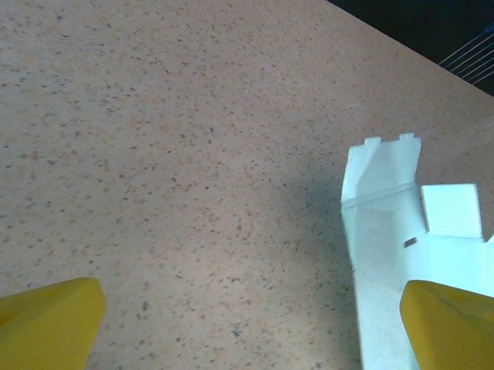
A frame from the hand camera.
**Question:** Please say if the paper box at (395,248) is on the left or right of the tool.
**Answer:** Right.

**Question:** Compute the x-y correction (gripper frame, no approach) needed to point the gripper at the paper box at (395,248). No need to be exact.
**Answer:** Right 4 inches, down 3 inches.

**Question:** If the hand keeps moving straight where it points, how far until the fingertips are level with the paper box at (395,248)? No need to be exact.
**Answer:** Approx. 5 inches.

